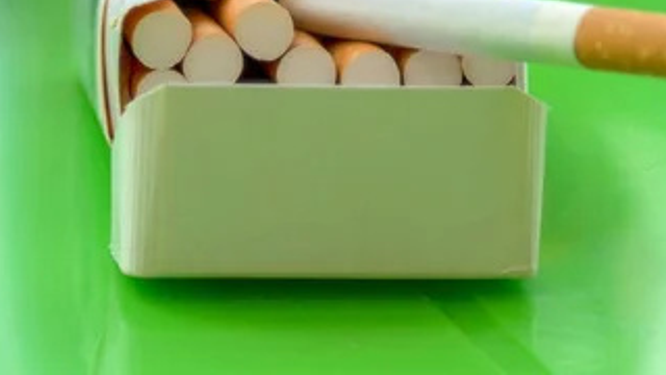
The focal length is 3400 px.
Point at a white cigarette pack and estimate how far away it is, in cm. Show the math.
Pixel: (304, 138)
Edge pixels: (80, 21), (538, 234)
Size in pixels = √((538 - 80)² + (234 - 21)²) = 505 px
Actual size ≈ 6.6 cm
Depth = focal length × actual size / size in pixels = 3400 × 6.6 / 505 = 44.4 cm
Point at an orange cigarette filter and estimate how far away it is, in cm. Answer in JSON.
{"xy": [662, 46], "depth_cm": 41.4}
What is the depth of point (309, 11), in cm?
46.0
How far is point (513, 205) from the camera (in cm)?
44.9
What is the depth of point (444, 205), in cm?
44.8
